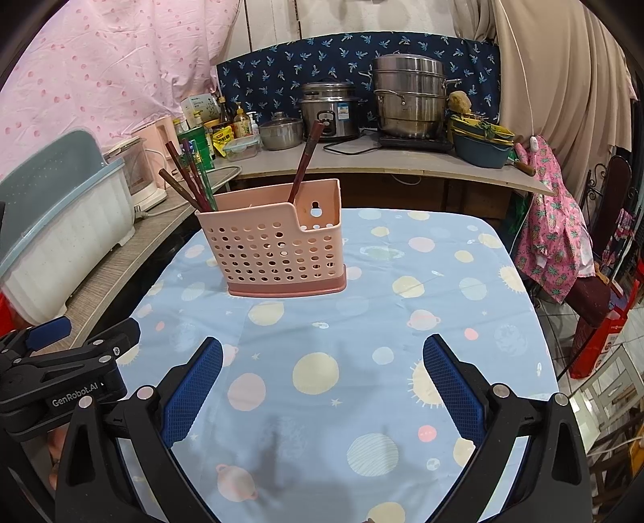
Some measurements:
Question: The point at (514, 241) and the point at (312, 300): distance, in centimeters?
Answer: 88.3 centimeters

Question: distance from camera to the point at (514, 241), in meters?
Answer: 0.764 meters

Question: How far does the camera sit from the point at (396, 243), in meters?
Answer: 0.426 meters

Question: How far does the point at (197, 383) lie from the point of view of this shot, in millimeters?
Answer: 76 millimeters

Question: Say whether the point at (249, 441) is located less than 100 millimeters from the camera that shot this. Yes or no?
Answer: No

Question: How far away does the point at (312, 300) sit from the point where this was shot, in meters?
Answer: 0.345 meters

